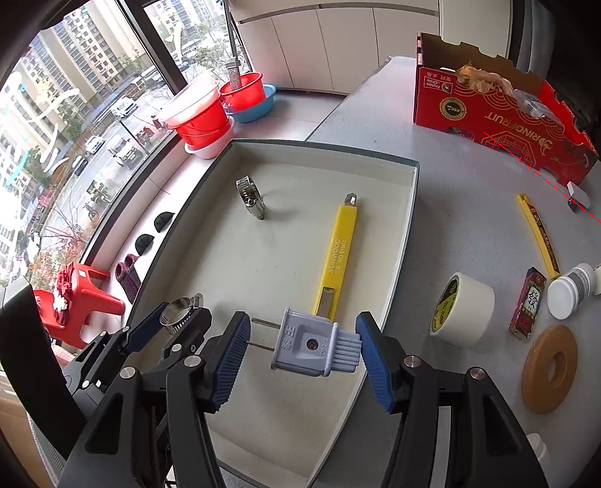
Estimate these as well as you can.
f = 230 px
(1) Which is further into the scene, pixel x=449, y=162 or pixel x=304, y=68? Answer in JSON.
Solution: {"estimate": "pixel x=304, y=68"}
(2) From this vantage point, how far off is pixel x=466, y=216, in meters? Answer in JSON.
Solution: {"estimate_m": 0.18}
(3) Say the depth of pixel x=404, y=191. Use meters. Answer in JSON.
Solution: {"estimate_m": 0.20}
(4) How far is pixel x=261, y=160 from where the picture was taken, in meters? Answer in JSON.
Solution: {"estimate_m": 0.25}
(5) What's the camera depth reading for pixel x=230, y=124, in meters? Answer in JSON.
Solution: {"estimate_m": 1.10}
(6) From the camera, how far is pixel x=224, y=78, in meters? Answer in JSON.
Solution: {"estimate_m": 1.15}
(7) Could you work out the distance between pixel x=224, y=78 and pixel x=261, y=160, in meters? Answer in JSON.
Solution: {"estimate_m": 1.48}
